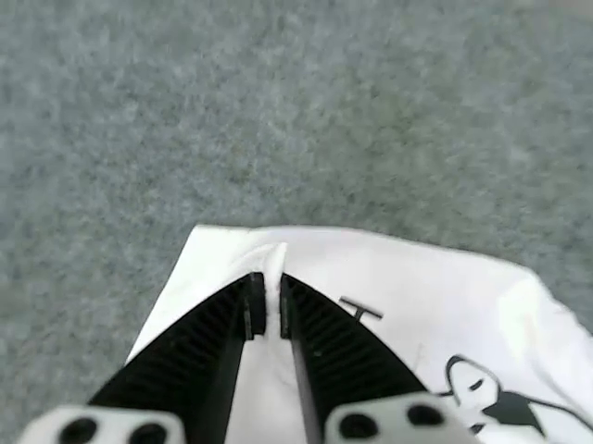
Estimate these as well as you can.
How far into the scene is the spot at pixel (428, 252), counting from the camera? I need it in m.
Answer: 0.178 meters
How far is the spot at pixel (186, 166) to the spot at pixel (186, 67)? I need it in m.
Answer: 0.039 meters
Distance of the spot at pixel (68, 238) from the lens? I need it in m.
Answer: 0.147 meters
